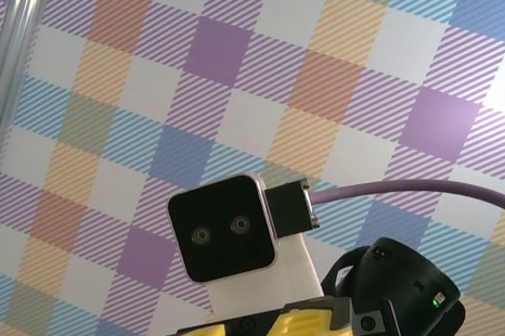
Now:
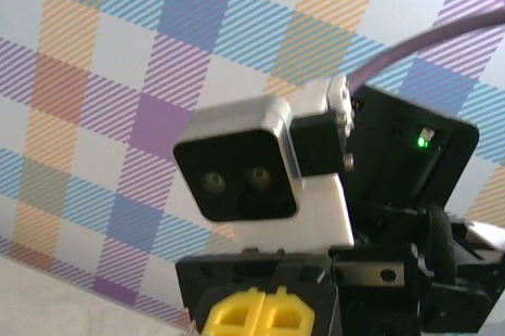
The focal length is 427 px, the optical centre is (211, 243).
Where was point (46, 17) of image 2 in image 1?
[53, 162]
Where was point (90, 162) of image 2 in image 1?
[78, 287]
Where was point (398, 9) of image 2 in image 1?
[353, 160]
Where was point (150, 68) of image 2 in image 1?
[140, 205]
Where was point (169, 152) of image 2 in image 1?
[154, 279]
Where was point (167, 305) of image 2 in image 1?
out of view
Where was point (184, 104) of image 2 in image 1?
[169, 236]
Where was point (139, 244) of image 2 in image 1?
out of view
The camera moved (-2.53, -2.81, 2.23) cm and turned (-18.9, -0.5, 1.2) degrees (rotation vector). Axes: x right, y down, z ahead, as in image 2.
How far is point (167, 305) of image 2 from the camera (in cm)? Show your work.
Match in image 1: out of view, so can't triangulate
Estimated depth ≈ 80.5 cm
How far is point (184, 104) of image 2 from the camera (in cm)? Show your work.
Match in image 1: (169, 236)
Lens distortion: small
Corrected for the turn = (169, 236) rotated by (18.9, 0.5, -1.2) degrees = (169, 90)
Shift in x = 169 − 184 = -15 px
Pixels from centre = 169 − 211 = -42 px
Depth = (focal length × move right − pixels from centre × move ahead) / shift = (427 × (-2.53) − (-42) × 2.23) / (-15) = (-1080.31 − (-93.66)) / (-15) = -986.65 / (-15) = 65.8 cm
